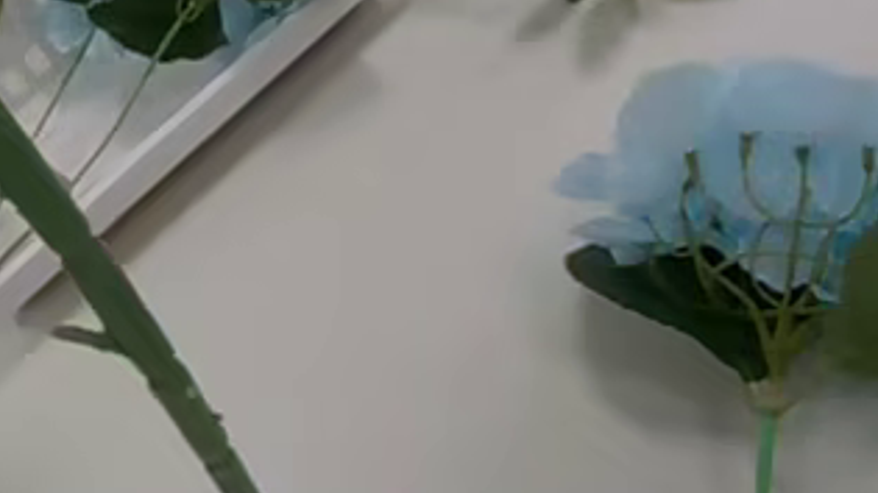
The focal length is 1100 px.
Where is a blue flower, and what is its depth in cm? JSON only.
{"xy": [784, 176], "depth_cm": 36.1}
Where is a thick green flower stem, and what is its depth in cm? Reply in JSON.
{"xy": [112, 293], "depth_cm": 14.3}
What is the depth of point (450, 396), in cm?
44.8
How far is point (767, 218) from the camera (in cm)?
36.7
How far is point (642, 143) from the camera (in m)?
0.38
